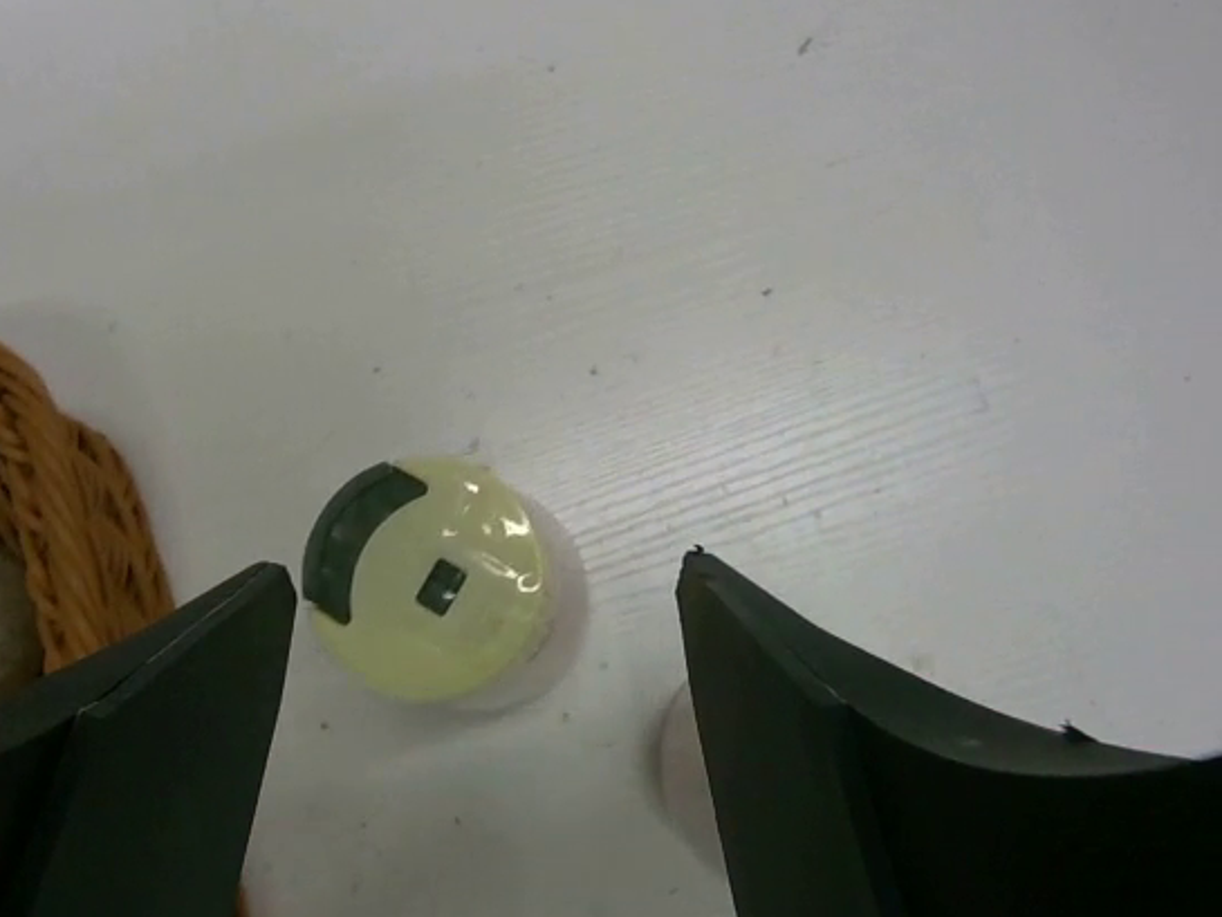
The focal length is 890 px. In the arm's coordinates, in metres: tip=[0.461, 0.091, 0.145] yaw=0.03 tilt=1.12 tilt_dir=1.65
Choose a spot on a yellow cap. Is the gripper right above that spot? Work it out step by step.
Yellow cap: pixel (427, 559)
Where the gripper would land: (494, 588)
Error right in the image ≈ -0.013 m
Error up in the image ≈ 0.005 m
Image right, in the arm's axes = (cos(yaw), sin(yaw)) = (cos(0.03), sin(0.03)) = (1.000, 0.030)
Image up, in the arm's axes = (-sin(yaw), cos(yaw)) = (-0.030, 1.000)
Move = error right · image right + error up · image up = -0.013 · (1.000, 0.030) + 0.005 · (-0.030, 1.000) = (-0.013, 0.005) m
Target = tip + move = (0.461, 0.091) + (-0.013, 0.005) = (0.448, 0.096) m
Distance to move = √((-0.013)² + 0.005²) = 0.014 m
Lined up (within 0.02 m)? 0.014 < 0.02, so yes
